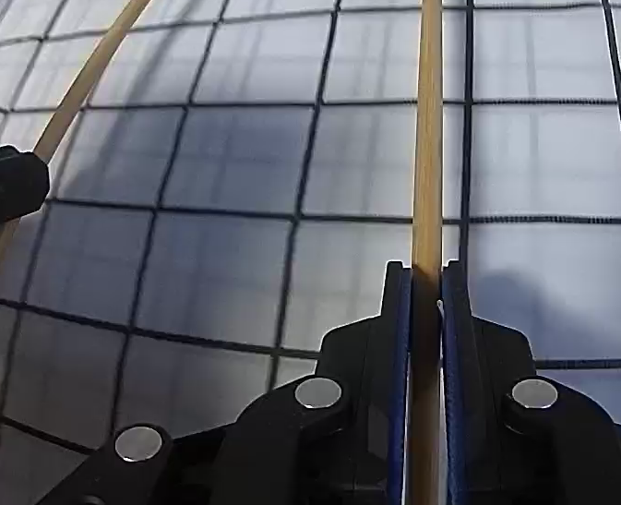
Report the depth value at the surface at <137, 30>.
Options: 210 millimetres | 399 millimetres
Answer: 210 millimetres
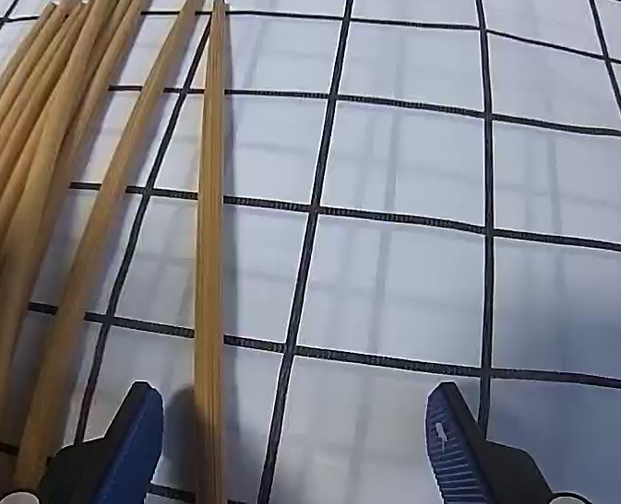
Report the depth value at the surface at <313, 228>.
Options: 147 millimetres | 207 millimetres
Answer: 147 millimetres
